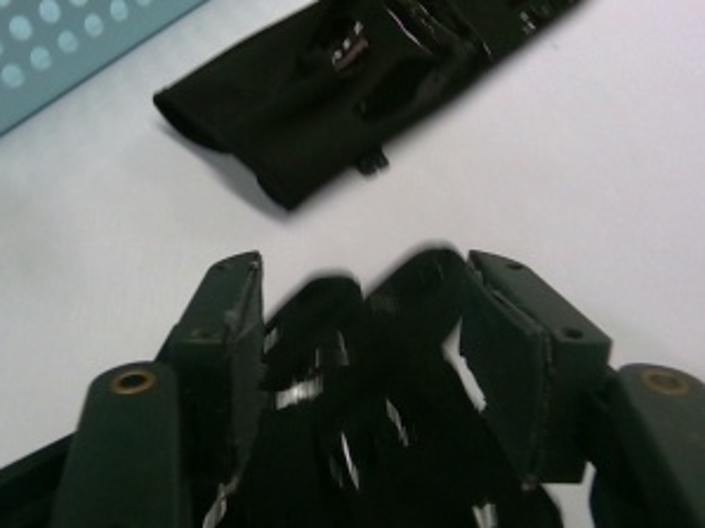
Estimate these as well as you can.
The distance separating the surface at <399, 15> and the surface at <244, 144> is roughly 0.094 m.
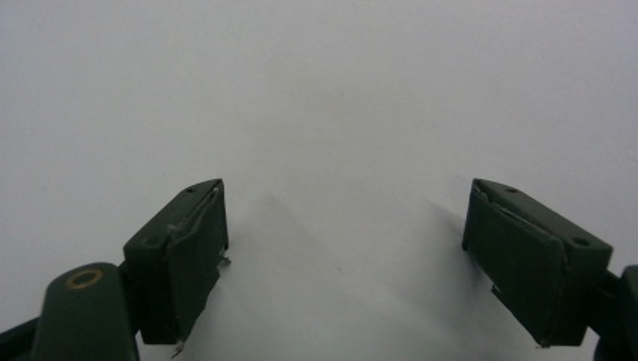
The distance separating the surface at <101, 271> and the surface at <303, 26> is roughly 0.136 m.
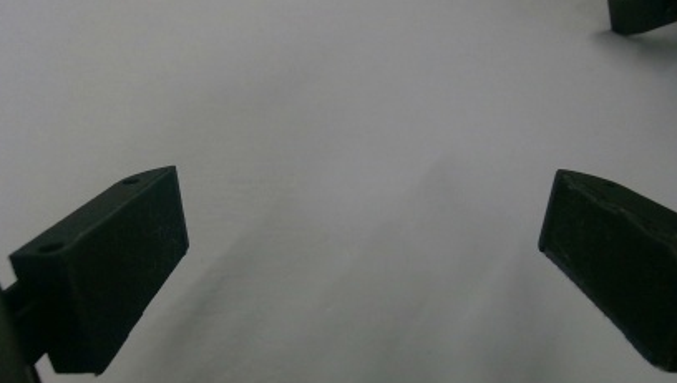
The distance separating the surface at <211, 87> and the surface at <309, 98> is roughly 0.042 m.
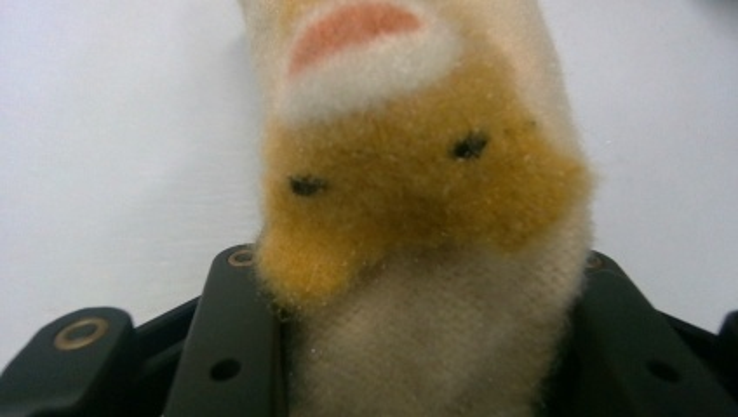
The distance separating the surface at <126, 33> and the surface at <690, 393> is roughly 0.186 m.
